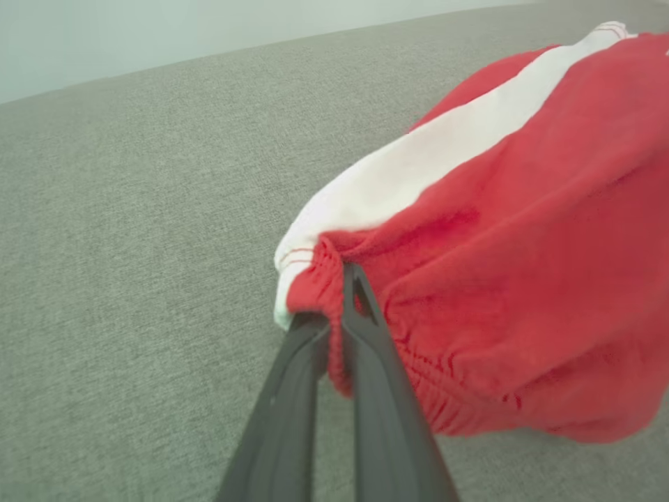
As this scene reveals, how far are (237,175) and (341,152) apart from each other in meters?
0.065

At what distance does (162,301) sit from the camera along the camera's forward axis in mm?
153

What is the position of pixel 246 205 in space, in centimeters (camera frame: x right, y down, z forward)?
(-4.9, -2.5, 18.7)

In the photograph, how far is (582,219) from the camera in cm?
13.1

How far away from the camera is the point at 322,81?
27.0 centimetres

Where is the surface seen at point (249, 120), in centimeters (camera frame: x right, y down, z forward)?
(-5.9, -9.0, 23.5)

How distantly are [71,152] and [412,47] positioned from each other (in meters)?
0.291

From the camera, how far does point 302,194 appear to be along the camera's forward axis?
19.1 centimetres

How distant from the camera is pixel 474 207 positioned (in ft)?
0.459

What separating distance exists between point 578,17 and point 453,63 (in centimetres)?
21.8

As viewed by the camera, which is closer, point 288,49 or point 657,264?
point 657,264

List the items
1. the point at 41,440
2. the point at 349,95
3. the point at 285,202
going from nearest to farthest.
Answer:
the point at 41,440 → the point at 285,202 → the point at 349,95

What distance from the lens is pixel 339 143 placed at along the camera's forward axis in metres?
0.219

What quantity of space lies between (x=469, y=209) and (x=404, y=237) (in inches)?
1.28

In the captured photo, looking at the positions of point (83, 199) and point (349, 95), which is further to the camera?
point (349, 95)

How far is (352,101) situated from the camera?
24.9 centimetres

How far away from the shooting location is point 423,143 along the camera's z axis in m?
0.160
